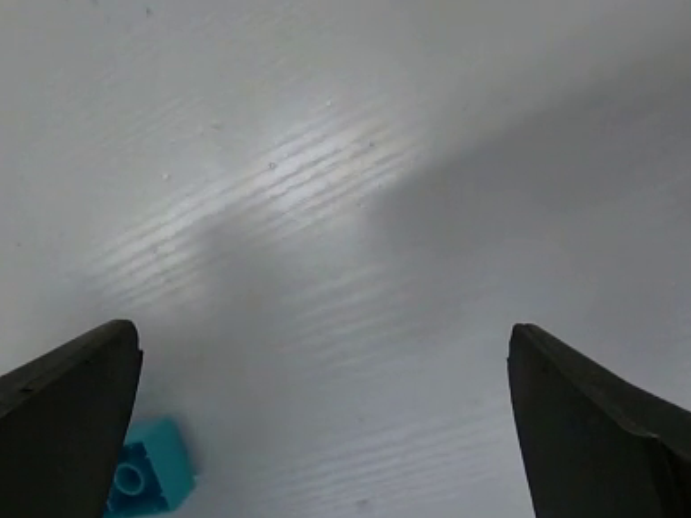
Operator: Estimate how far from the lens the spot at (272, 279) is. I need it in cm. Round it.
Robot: 26 centimetres.
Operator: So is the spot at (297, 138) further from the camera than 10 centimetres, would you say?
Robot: Yep.
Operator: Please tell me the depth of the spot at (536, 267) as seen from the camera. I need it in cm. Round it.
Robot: 23 centimetres.
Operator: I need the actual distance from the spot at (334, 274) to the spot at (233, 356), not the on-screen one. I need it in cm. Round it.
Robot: 5 centimetres.
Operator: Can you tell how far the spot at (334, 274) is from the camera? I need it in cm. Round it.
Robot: 25 centimetres.
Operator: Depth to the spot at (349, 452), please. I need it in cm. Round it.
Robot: 26 centimetres.
